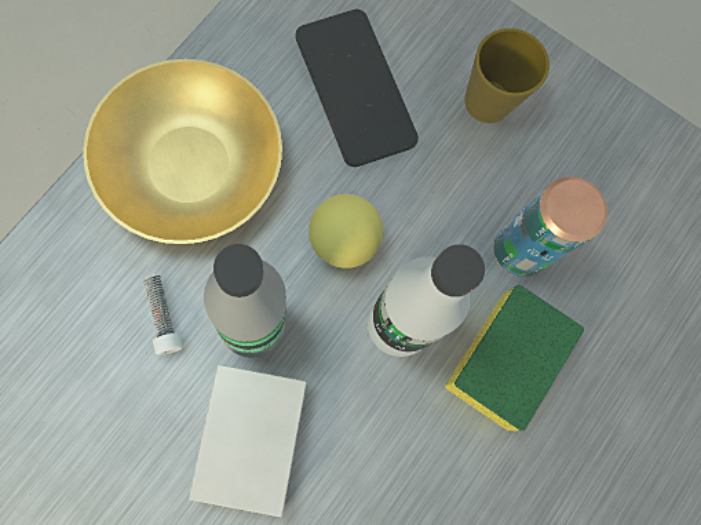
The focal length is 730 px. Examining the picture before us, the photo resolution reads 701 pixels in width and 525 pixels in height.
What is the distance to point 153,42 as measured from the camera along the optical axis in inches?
55.11

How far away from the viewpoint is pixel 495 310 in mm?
672

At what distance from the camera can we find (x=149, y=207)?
2.194 ft

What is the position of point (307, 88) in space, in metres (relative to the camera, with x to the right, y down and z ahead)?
(-0.043, -0.172, 0.722)

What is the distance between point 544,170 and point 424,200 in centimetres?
12.4

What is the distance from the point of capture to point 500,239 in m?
0.68

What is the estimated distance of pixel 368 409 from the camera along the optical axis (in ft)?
2.15

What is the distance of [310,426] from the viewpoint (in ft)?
2.12

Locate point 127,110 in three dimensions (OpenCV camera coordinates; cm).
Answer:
(-20.9, -14.2, 67.4)

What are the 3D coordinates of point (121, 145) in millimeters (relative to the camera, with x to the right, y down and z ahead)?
(-215, -110, 675)

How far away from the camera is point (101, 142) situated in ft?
2.16

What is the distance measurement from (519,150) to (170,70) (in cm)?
34.6

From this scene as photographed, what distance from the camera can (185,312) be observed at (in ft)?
2.16

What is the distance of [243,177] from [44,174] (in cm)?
78.8

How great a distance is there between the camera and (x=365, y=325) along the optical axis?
2.207 feet

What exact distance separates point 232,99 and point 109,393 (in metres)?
0.29

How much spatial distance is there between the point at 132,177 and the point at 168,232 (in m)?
0.07
